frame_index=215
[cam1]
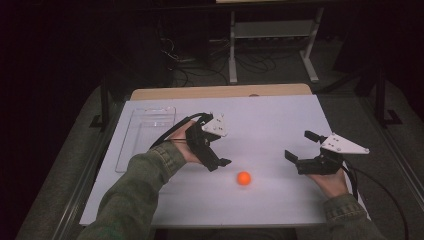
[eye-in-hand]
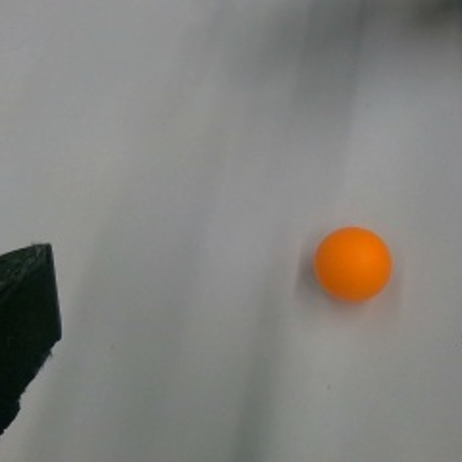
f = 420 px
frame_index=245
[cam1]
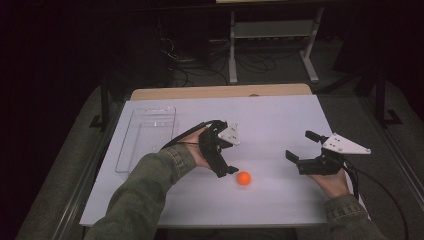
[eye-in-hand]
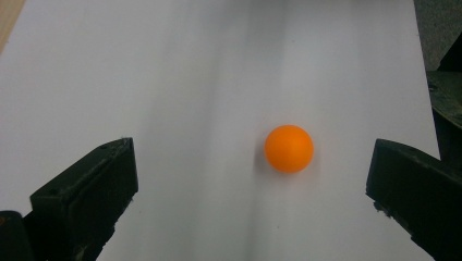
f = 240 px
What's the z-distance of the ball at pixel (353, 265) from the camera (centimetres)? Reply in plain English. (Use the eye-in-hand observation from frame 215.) The depth is 21.4cm.
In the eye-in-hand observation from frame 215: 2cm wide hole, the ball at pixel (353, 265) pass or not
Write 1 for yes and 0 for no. 0
